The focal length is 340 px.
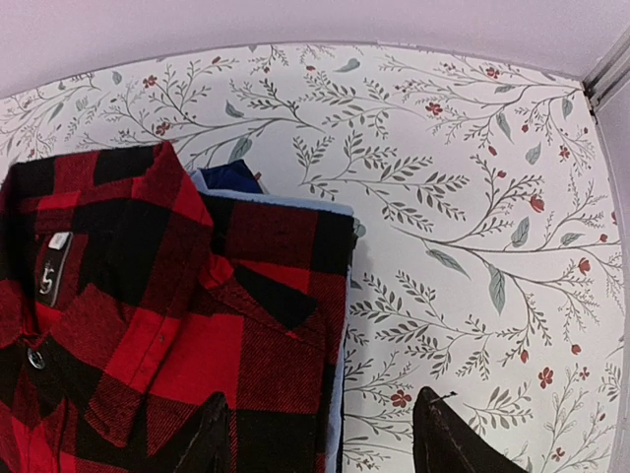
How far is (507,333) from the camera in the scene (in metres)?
0.229

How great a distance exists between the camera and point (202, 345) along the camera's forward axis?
0.395ft

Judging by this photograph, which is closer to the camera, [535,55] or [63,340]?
[63,340]

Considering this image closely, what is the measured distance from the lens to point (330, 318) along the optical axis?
14.0cm

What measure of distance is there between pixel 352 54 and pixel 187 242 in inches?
10.49

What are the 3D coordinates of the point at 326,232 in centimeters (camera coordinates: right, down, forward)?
(0.4, -0.1, 15.7)

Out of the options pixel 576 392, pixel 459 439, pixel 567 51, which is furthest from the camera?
pixel 567 51

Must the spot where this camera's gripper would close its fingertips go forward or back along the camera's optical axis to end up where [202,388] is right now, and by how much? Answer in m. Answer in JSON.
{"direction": "forward", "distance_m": 0.020}

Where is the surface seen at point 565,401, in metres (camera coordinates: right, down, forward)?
(0.214, 0.143, 0.209)

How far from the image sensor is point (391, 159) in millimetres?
271

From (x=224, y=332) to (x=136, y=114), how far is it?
0.289 metres

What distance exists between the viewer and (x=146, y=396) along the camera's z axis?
0.110 m

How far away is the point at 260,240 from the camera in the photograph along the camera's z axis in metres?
0.151

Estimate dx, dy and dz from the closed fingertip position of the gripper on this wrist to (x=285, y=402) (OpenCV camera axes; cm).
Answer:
(-1.3, 1.2, 2.4)

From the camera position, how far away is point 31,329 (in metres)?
0.120

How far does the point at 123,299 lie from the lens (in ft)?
0.360

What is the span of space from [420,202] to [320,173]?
85 mm

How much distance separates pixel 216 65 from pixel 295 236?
0.256 metres

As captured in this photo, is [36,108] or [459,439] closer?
[459,439]

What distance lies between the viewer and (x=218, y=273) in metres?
0.137

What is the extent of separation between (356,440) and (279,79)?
321 mm

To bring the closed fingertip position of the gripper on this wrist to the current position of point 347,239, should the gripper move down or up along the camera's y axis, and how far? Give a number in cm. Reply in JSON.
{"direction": "up", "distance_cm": 5.0}

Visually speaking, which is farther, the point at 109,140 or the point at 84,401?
the point at 109,140

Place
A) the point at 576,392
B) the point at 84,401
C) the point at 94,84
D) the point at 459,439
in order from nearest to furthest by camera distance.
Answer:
the point at 459,439, the point at 84,401, the point at 576,392, the point at 94,84

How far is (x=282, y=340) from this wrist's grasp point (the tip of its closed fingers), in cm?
3.6

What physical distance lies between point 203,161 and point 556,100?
1.214 ft

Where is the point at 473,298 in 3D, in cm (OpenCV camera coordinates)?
(12.2, 4.9, 23.8)
